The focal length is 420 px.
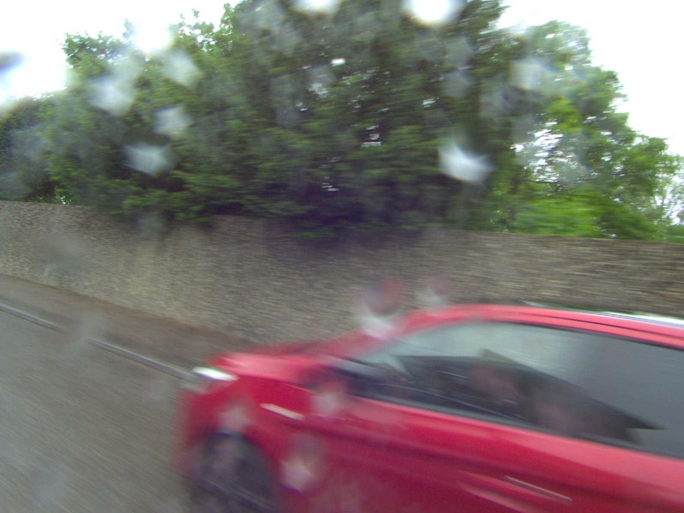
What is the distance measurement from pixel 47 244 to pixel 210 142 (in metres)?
8.73

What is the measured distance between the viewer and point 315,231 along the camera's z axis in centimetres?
656

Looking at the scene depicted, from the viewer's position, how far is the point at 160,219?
8.88 metres

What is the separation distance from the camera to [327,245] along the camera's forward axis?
7031mm

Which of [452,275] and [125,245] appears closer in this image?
[452,275]

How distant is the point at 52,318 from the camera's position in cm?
700

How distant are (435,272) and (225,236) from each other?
14.1ft

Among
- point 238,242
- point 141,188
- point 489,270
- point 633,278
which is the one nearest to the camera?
point 633,278

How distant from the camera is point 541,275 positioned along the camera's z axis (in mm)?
5352

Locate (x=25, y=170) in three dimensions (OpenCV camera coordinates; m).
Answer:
(-10.56, -2.76, 13.95)

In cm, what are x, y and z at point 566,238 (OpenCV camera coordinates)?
(318, -25, 605)

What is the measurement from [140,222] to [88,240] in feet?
7.76

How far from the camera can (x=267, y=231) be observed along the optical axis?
25.3ft

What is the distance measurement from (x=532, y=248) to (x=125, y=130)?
291 inches

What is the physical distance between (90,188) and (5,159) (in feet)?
25.1

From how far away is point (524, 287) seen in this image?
5.43 metres

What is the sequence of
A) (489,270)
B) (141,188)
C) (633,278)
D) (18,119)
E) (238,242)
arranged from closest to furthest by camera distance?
(633,278) → (489,270) → (238,242) → (141,188) → (18,119)

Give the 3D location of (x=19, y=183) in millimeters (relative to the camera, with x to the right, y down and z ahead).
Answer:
(-10873, -2378, 14096)

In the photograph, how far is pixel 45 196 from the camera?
51.0 feet

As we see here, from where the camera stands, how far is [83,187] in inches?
336

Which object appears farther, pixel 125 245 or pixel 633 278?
pixel 125 245

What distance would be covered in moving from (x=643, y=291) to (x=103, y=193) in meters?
9.29

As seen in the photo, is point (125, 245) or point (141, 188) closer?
point (141, 188)
